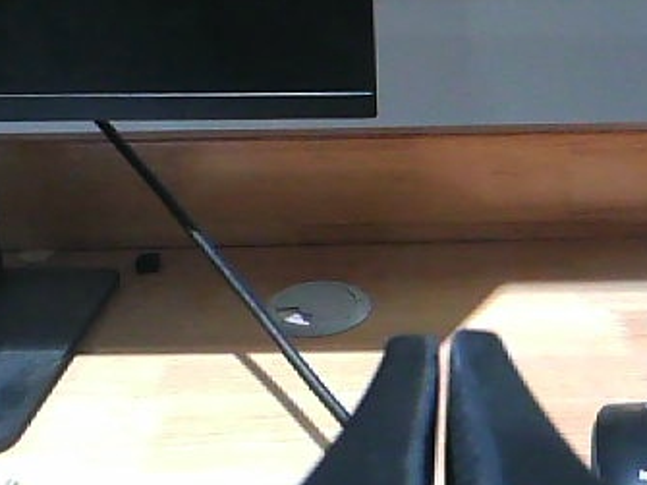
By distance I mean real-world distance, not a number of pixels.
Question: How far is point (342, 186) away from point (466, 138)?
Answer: About 93 millimeters

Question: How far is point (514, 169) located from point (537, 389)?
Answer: About 186 millimeters

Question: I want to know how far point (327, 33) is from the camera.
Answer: About 439 millimeters

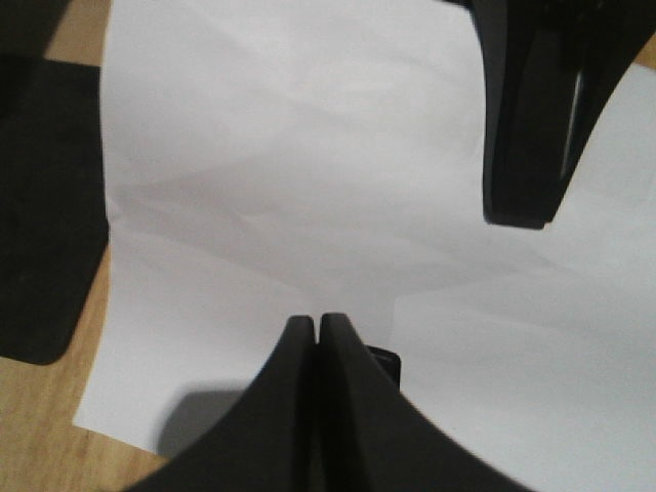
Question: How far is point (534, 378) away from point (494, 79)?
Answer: About 137 millimeters

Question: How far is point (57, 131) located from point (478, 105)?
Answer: About 247 millimeters

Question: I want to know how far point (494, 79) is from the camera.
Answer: About 157 millimeters

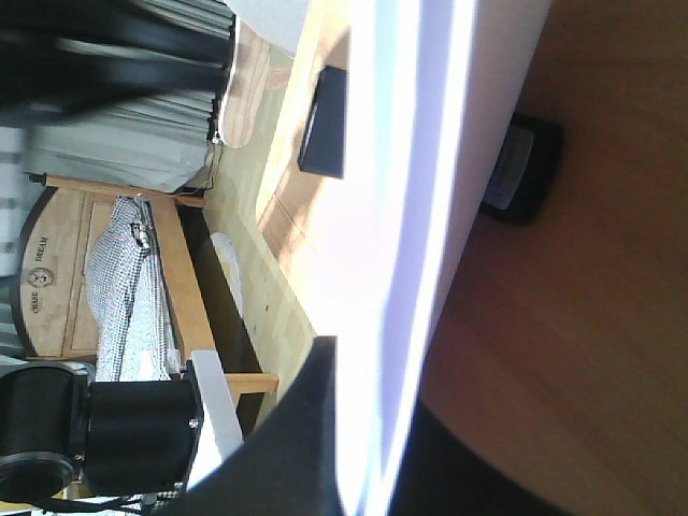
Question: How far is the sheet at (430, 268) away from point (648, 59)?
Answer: About 130 millimeters

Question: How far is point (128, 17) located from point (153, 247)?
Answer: About 2206 millimeters

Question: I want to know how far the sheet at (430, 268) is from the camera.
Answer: About 72 millimeters

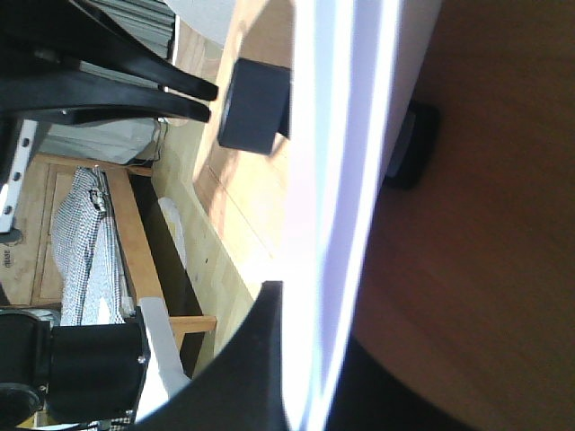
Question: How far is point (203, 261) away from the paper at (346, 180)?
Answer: About 1965 millimeters

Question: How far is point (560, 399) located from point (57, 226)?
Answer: About 2686 millimeters

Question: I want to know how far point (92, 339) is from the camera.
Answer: About 435 millimeters

